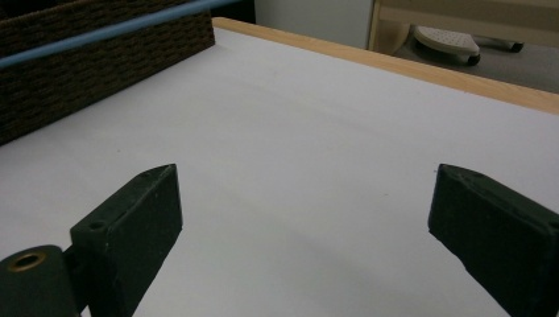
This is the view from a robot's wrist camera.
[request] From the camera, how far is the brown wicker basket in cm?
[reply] ~35.5 centimetres
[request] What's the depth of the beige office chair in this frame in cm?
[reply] ~152.5 centimetres
